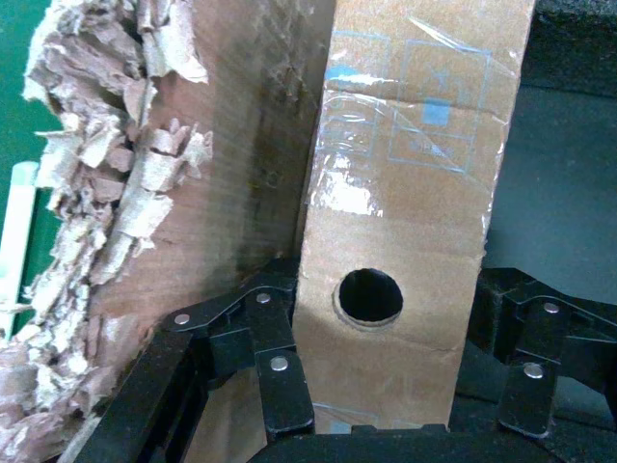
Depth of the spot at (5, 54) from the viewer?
~34.3 cm
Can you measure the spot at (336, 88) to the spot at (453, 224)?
~5.3 cm
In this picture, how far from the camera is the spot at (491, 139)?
~11.5 cm
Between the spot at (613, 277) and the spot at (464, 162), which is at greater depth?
The spot at (613, 277)
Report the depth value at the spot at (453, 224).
~11.9 cm
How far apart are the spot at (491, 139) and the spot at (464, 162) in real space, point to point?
~1.0 cm
